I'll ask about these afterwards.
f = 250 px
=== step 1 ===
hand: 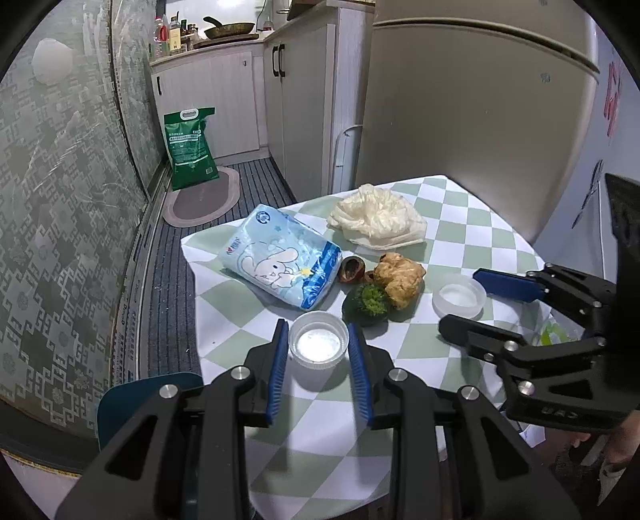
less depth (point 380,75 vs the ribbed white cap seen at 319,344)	ribbed white cap seen at 319,344
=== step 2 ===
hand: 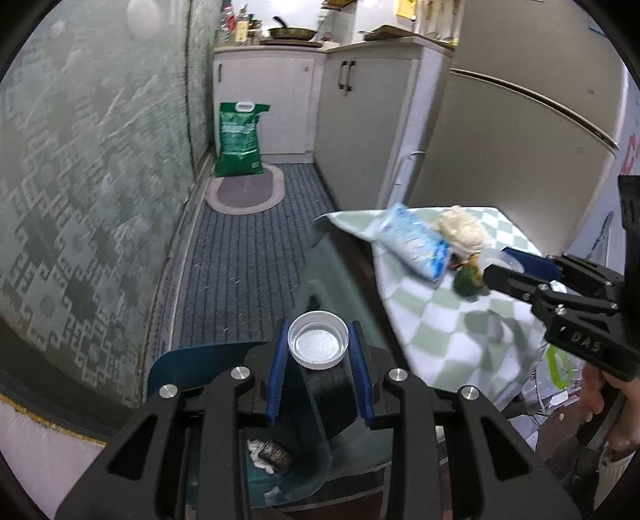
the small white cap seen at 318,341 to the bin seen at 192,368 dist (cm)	30
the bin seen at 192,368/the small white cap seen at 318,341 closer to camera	small white cap
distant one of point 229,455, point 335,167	point 335,167
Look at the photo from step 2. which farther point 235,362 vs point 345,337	point 235,362
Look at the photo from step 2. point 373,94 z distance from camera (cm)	60
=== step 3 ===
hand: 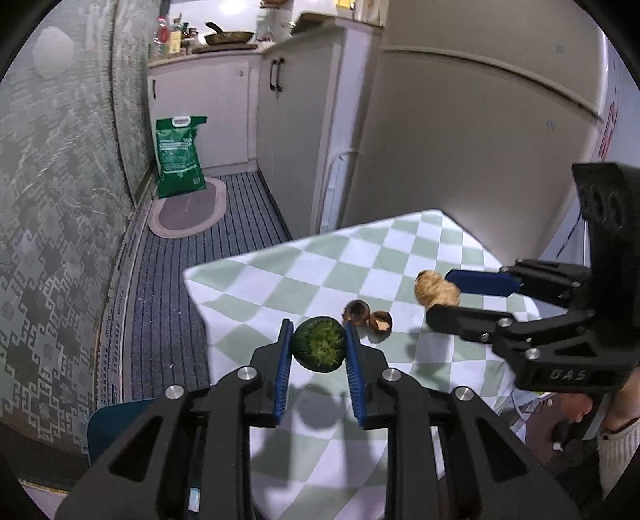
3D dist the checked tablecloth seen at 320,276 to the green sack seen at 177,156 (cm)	119
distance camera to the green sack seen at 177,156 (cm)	99
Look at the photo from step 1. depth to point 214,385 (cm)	7
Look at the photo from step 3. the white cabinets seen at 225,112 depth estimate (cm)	103
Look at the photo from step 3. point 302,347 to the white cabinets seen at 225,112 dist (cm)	132
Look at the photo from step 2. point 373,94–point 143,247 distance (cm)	75
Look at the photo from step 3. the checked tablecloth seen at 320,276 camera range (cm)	20
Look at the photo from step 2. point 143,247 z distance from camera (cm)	46
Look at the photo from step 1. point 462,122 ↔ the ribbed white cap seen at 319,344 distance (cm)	30
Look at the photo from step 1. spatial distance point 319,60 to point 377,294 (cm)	53
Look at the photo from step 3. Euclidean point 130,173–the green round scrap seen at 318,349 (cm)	115
